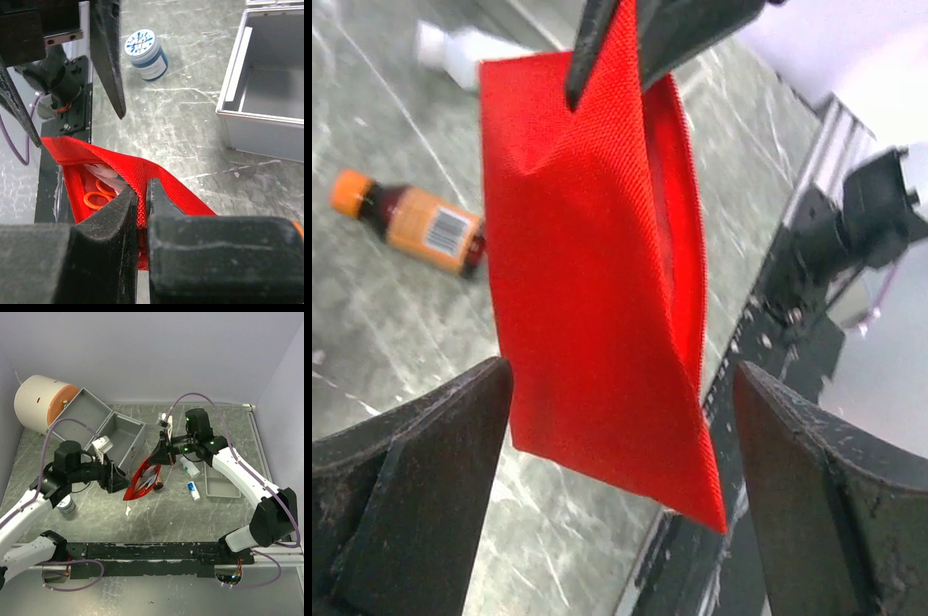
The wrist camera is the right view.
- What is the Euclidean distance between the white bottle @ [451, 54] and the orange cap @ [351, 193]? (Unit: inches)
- approximately 5.8 in
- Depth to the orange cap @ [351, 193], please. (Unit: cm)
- approximately 31.8 cm
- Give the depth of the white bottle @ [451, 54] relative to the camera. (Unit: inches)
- approximately 15.2 in
